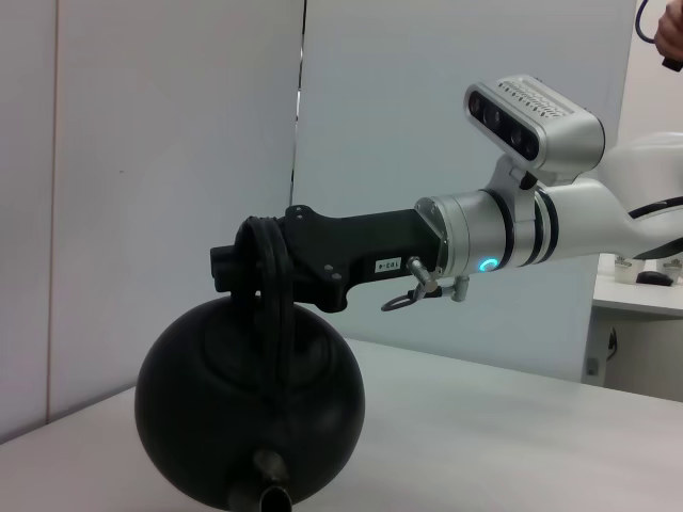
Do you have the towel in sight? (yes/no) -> no
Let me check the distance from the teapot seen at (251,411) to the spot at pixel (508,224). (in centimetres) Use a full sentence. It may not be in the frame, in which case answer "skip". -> The distance from the teapot seen at (251,411) to the spot at pixel (508,224) is 21.3 centimetres.
